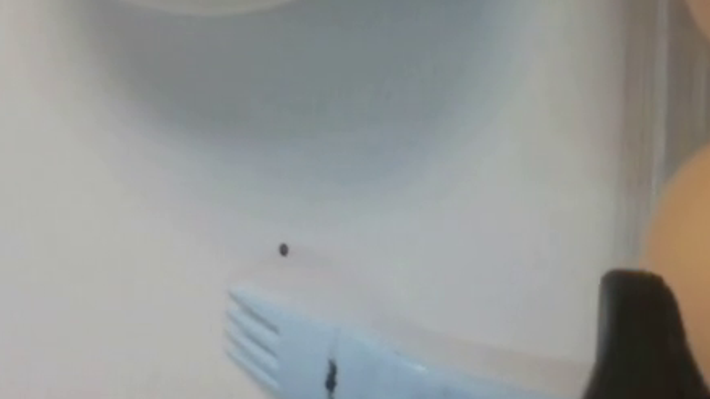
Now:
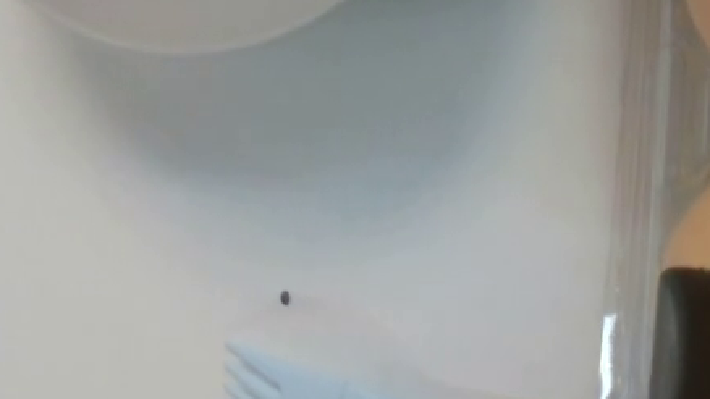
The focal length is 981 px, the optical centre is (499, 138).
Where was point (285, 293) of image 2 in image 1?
[283, 245]
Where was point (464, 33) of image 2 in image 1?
[458, 8]
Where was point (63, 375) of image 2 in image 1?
[69, 319]
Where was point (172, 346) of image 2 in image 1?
[174, 293]
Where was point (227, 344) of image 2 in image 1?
[227, 292]
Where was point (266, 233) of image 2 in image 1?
[266, 189]
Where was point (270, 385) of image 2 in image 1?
[268, 329]
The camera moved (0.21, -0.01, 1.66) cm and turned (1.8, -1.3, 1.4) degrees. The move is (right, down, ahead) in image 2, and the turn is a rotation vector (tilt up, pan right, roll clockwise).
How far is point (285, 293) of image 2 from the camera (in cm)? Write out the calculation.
Match in image 1: (283, 245)
Lens distortion: small
Corrected for the turn = (283, 245) rotated by (-1.8, 1.3, -1.4) degrees = (308, 281)
Shift in x = 308 - 285 = 23 px
Pixels from centre = 308 - 499 = -191 px
Depth = (focal length * move right - pixels from centre * move ahead) / shift = (981 * 0.21 - (-191) * 1.66) / 23 = (206.01 - (-317.06)) / 23 = 523.07 / 23 = 22.7 cm
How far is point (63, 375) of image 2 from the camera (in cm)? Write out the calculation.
Match in image 1: (69, 319)
Lens distortion: small
Corrected for the turn = (69, 319) rotated by (-1.8, 1.3, -1.4) degrees = (97, 359)
Shift in x = 97 - 63 = 34 px
Pixels from centre = 97 - 499 = -402 px
Depth = (focal length * move right - pixels from centre * move ahead) / shift = (981 * 0.21 - (-402) * 1.66) / 34 = (206.01 - (-667.32)) / 34 = 873.33 / 34 = 25.7 cm
